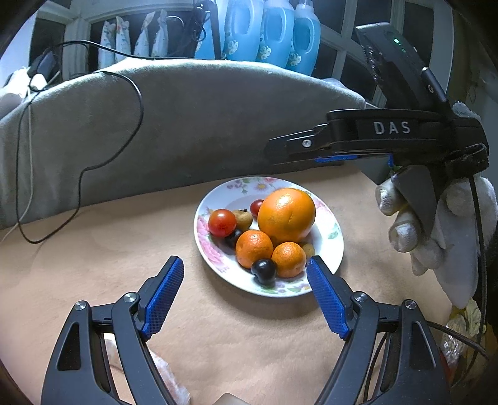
narrower than 6 cm, the red tomato at (222, 224)?
[A] No [B] Yes
B
Can you tell how far the red tomato at (222, 224) is from the camera?
[A] 19.3 cm [B] 50.9 cm [C] 31.4 cm [D] 11.9 cm
A
